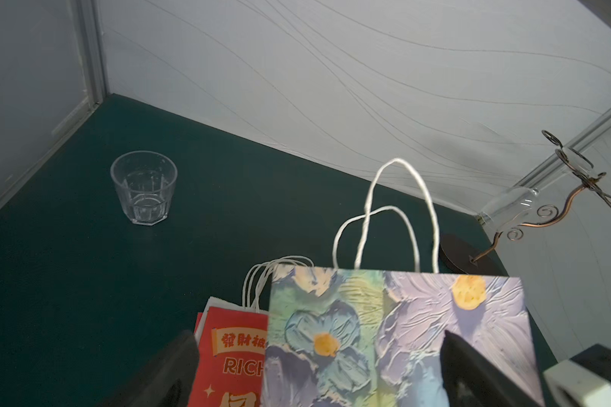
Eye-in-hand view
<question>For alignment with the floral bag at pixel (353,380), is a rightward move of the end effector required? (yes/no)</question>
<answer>yes</answer>
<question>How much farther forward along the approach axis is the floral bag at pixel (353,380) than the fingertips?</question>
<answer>approx. 60 mm</answer>
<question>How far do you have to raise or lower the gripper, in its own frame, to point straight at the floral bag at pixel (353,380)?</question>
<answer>down by 124 mm</answer>
